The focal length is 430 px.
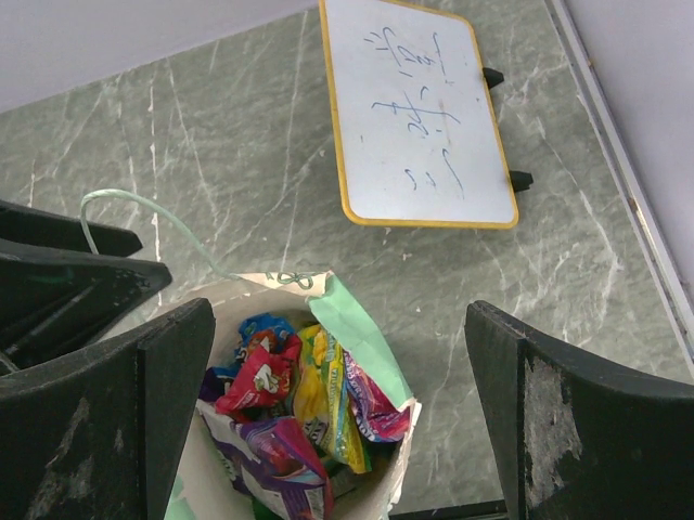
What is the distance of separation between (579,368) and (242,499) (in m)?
0.414

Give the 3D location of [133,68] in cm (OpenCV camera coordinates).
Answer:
(-36.9, -31.4, 70.4)

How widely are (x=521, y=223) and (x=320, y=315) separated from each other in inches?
12.13

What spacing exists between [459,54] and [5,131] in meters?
0.762

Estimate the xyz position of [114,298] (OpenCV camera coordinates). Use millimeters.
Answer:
(-119, 21, 209)

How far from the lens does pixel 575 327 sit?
0.466 meters

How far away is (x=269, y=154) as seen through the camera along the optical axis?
60.5cm

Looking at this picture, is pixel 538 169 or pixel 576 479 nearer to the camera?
pixel 576 479

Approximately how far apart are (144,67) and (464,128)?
54.3cm

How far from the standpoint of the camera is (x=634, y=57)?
0.489 m

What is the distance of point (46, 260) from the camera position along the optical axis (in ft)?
0.593

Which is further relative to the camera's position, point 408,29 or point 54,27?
point 54,27

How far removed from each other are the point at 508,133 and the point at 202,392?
463mm

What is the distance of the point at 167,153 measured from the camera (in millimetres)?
644

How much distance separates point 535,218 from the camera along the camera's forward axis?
50.6cm

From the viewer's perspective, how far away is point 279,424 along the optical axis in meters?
0.336

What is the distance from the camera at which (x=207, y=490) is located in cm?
34.9

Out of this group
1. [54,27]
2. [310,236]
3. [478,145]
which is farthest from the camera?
[54,27]

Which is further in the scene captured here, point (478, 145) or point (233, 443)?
point (478, 145)

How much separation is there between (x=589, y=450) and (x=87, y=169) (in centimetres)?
77.5

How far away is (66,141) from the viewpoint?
694 millimetres

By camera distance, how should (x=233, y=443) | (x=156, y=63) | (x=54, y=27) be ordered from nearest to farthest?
(x=233, y=443) → (x=54, y=27) → (x=156, y=63)

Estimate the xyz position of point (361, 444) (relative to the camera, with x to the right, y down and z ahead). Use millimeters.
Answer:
(5, 158, 357)
